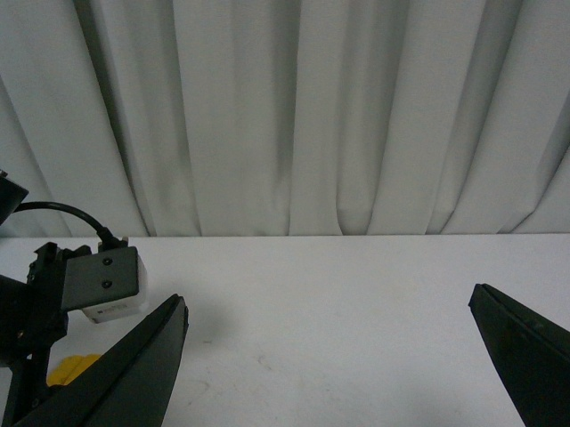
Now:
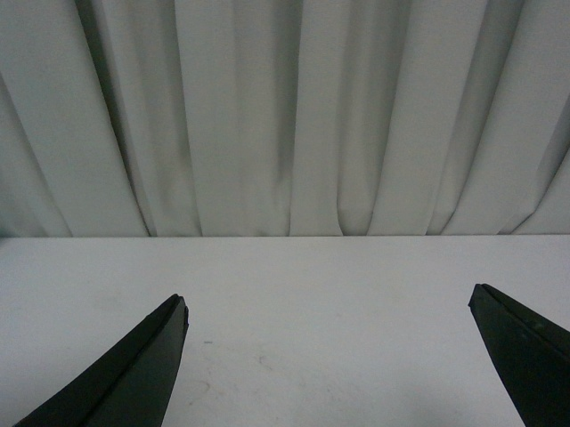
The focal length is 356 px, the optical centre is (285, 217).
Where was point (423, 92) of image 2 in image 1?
[422, 91]
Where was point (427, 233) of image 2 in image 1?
[426, 232]
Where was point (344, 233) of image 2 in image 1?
[343, 232]
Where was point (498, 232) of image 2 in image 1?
[498, 231]
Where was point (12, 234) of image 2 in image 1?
[12, 234]
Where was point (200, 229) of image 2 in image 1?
[200, 229]
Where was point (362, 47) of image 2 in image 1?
[360, 46]
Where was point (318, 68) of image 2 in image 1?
[316, 67]
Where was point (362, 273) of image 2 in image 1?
[361, 273]
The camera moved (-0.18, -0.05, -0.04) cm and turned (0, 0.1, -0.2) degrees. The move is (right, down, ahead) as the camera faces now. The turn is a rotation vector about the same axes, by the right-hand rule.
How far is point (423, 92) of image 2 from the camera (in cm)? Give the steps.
In image 1: (422, 91)
Lens distortion: small
Corrected for the turn = (422, 91) rotated by (0, -0.1, 0.2) degrees = (422, 92)
Parallax in x = 422 - 423 = -1 px, too small to triangulate
Estimated depth: about 41.8 cm
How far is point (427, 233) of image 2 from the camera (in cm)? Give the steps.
In image 1: (426, 232)
Lens distortion: small
Corrected for the turn = (426, 232) rotated by (0, -0.1, 0.2) degrees = (425, 232)
Parallax in x = 425 - 427 = -2 px, too small to triangulate
Estimated depth: about 59.0 cm
